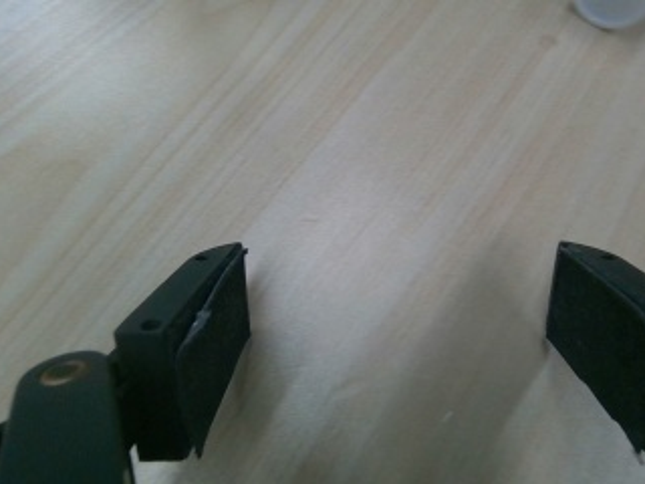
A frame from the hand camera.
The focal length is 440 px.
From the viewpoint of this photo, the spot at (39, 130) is 13.2 centimeters away.
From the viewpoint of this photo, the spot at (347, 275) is 11.2 centimeters away.
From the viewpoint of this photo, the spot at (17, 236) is 12.1 centimeters away.
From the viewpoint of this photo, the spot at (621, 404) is 6.8 centimeters away.
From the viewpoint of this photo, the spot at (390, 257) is 11.3 centimeters away.
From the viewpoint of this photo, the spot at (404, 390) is 10.1 centimeters away.
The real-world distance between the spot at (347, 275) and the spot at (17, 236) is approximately 8.8 centimeters.
